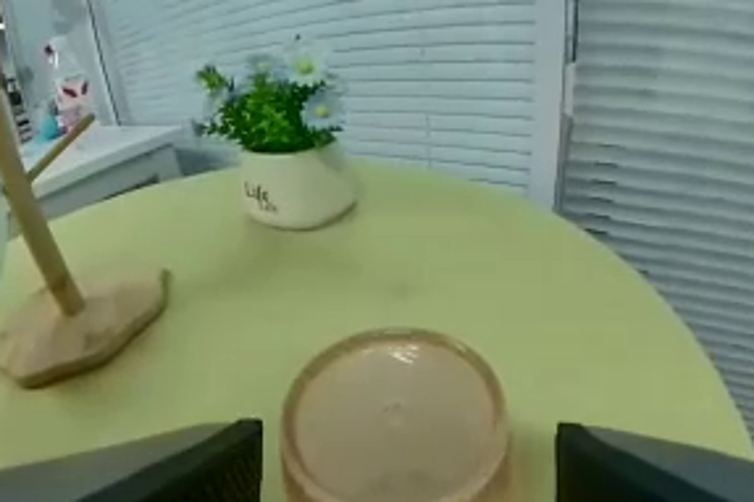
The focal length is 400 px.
Quick check: width of the flower pot at pixel [303, 187]? Roughly 7 centimeters.
Report the longest visible dimension of the flower pot at pixel [303, 187]. Somewhere around 12 centimeters.
If I'm looking through this camera, how far away is the flower pot at pixel [303, 187]? The camera is 37 centimeters from the flower pot at pixel [303, 187].
